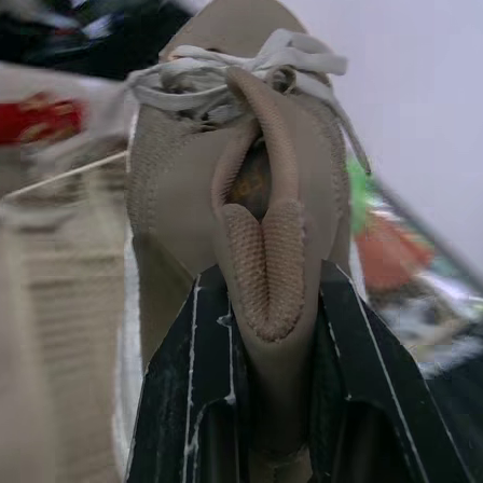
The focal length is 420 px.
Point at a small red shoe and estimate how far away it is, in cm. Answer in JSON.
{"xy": [35, 119], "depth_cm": 51.6}
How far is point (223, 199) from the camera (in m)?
0.100
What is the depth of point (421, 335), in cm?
48.1
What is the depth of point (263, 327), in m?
0.065
